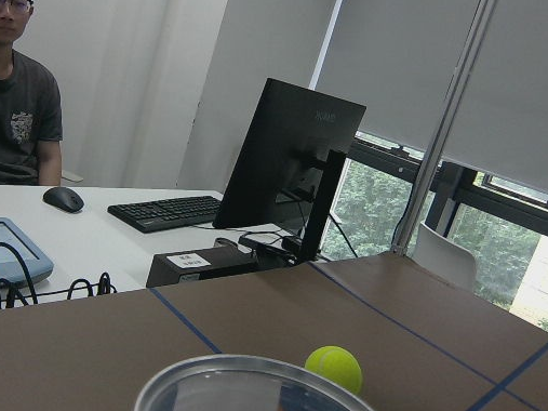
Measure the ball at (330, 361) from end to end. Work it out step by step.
Real size ≈ 6.3 cm
Edges: (312, 352), (362, 378)
Apparent size = √((362 − 312)² + (378 − 352)²) = 56 px
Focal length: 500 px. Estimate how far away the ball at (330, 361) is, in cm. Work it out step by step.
Distance from the camera = focal length × real size ÷ apparent size = 500 × 6.3 ÷ 56 = 56.2 cm
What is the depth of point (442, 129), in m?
1.229
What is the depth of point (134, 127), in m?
2.655
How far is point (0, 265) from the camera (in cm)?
83.7
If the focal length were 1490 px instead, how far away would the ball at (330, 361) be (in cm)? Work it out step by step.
Distance from the camera = focal length × real size ÷ apparent size = 1490 × 6.3 ÷ 56 = 167.6 cm
